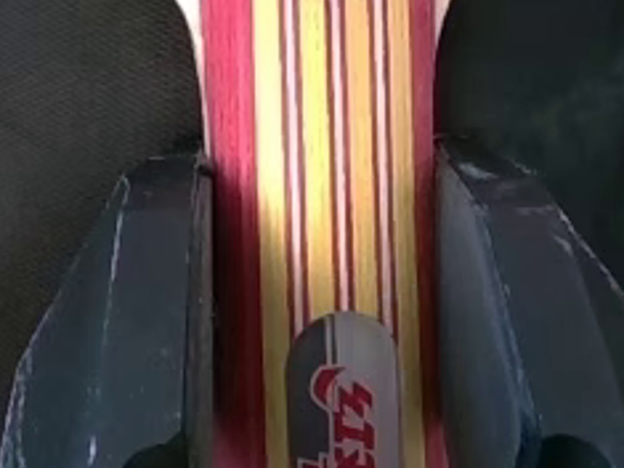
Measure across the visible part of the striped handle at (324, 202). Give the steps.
True size ≈ 2.1 cm
Edge pixels: (220, 205), (428, 201)
Size in pixels = √((428 − 220)² + (205 − 201)²) = 208 px
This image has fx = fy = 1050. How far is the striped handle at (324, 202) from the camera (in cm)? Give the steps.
Depth = focal length × true size / size in pixels = 1050 × 2.1 / 208 = 10.6 cm
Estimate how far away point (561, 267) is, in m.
0.089
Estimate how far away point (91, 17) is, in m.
0.122
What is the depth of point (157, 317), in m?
0.086
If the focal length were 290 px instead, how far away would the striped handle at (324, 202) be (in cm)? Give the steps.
Depth = focal length × true size / size in pixels = 290 × 2.1 / 208 = 2.9 cm
